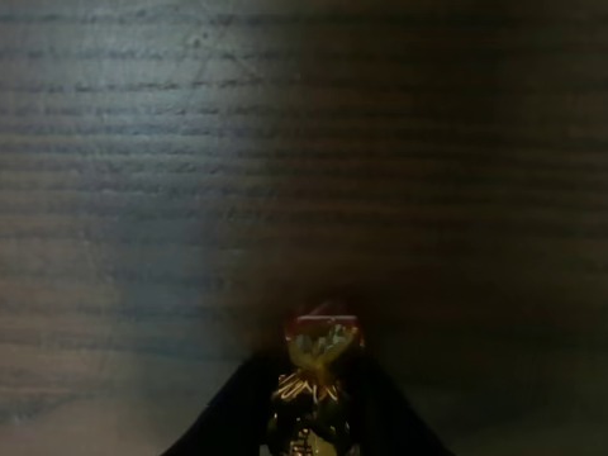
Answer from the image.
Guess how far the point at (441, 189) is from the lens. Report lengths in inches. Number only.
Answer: 3.1
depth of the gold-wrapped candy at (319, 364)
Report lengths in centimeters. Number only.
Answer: 8.1
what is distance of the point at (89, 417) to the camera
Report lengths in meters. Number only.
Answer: 0.098
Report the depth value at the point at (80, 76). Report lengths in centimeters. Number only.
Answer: 7.4
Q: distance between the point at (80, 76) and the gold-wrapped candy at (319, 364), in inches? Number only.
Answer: 2.7
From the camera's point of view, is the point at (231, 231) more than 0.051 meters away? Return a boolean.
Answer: True
